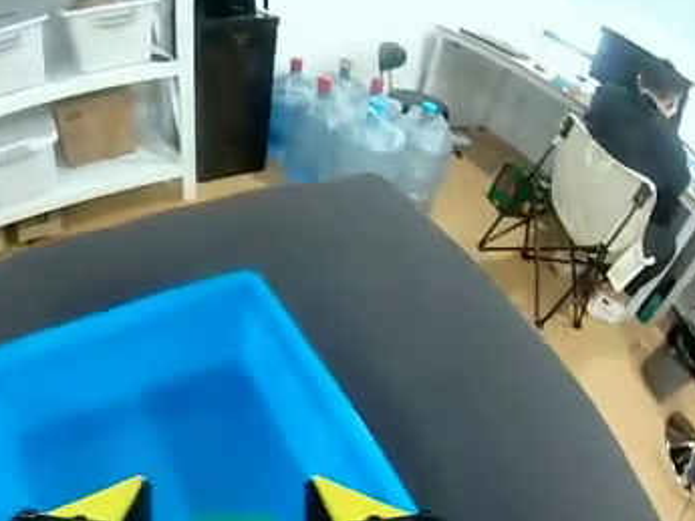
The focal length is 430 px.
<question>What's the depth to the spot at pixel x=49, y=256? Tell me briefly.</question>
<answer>Close to 0.29 m.</answer>
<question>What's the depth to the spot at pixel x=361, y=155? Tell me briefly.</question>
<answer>Close to 1.44 m.</answer>
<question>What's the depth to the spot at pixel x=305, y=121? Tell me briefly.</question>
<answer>Close to 1.57 m.</answer>
